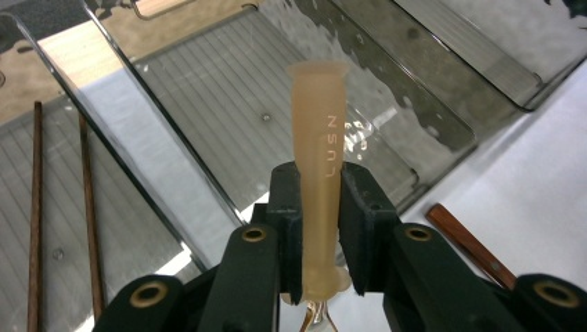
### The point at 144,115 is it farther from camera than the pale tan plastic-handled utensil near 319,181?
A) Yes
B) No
A

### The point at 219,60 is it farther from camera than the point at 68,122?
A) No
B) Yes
B

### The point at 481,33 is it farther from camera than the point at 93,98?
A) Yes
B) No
A

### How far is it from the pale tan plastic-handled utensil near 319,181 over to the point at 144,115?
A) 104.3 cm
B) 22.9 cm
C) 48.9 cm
B

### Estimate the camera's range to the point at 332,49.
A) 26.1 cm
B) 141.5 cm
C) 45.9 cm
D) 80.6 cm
A

